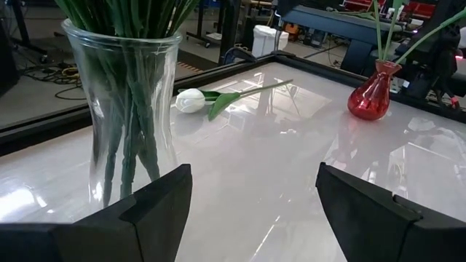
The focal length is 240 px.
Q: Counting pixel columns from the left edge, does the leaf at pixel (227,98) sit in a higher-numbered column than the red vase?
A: no
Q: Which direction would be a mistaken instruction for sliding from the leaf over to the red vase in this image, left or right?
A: left
